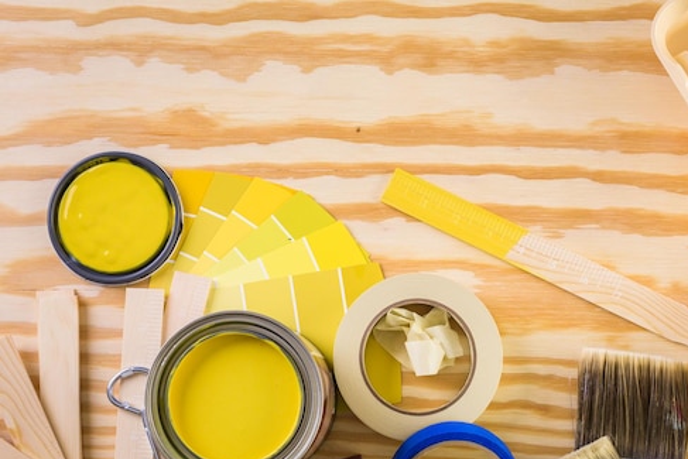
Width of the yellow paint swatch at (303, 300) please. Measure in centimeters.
About 6.0 centimeters.
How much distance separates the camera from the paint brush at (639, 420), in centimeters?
About 91.9 centimeters.
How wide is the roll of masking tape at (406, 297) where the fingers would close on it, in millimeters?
About 112 millimeters.
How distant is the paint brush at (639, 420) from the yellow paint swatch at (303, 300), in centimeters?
About 24.0 centimeters.
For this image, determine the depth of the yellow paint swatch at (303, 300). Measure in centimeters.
About 93.1 centimeters.
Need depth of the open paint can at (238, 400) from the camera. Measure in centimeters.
About 86.1 centimeters.
